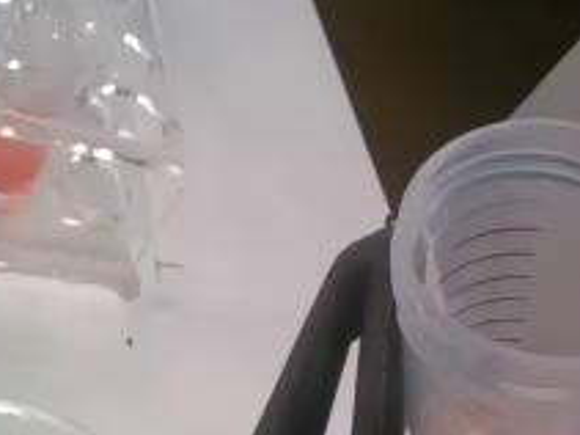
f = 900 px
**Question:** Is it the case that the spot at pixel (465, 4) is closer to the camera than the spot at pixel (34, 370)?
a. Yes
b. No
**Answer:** b.

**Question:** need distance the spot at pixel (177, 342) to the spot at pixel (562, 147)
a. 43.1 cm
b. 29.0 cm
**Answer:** b.

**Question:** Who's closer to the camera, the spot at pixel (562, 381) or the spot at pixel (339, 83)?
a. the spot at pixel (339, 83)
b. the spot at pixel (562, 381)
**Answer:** b.

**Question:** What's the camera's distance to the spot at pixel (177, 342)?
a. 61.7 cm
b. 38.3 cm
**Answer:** b.

